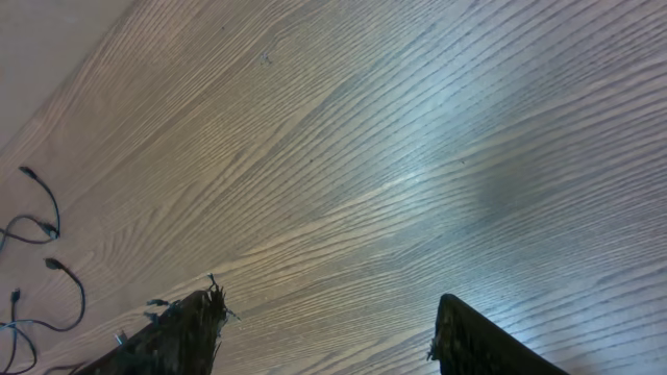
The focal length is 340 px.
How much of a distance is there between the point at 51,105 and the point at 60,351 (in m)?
0.483

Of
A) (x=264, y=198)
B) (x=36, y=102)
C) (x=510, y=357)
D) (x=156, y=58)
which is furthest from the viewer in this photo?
(x=36, y=102)

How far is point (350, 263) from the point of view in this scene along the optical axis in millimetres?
403

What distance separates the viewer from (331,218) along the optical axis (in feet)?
1.319

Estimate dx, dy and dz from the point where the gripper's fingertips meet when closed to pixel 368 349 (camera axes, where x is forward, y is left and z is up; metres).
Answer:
(0.318, -0.047, -0.166)

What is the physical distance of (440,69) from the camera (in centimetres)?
33.2

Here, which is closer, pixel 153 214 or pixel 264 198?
pixel 264 198

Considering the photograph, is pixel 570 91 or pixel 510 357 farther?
pixel 570 91

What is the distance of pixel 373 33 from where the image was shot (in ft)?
1.151

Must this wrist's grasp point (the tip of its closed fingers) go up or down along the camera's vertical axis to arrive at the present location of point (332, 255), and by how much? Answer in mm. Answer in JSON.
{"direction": "down", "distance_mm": 50}

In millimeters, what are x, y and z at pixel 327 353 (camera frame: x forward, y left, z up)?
(436, 3, -217)

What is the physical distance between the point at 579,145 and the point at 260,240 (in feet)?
1.196

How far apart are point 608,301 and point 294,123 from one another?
1.188 ft

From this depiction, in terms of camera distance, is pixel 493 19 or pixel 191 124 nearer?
pixel 493 19

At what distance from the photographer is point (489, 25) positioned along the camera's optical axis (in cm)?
31.1

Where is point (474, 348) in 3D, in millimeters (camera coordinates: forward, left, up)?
(72, -31, -35)

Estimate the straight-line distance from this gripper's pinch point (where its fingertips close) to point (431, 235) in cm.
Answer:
28.9

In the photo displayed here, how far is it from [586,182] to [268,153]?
1.088ft

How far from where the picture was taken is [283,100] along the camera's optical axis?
40.1 cm

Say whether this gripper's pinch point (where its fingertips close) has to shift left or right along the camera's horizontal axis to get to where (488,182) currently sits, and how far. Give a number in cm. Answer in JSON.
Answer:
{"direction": "right", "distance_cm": 15.6}

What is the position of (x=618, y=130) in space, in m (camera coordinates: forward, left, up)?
(0.288, -0.248, 0.047)

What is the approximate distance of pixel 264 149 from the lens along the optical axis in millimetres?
421

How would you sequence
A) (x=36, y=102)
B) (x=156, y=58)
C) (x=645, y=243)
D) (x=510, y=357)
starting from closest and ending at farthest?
(x=510, y=357)
(x=645, y=243)
(x=156, y=58)
(x=36, y=102)

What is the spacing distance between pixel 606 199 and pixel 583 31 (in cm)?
14.8

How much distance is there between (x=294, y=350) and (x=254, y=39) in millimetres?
403

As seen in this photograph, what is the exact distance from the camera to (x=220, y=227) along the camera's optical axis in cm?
46.7

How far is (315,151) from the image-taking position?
396 millimetres
